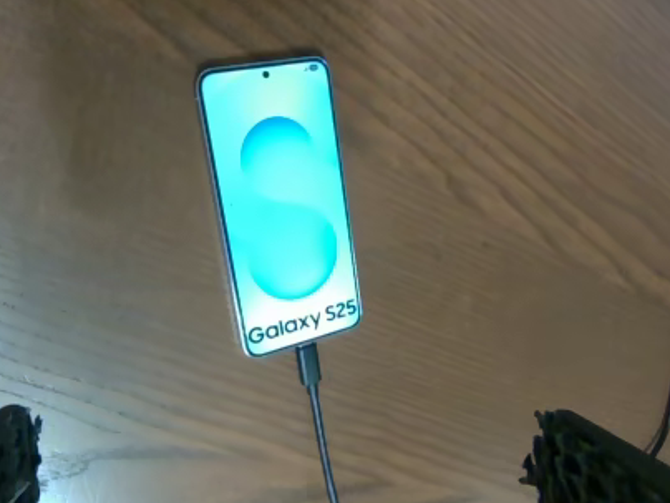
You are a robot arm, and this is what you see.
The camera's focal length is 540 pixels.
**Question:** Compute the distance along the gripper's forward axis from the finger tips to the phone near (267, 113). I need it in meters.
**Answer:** 0.196 m

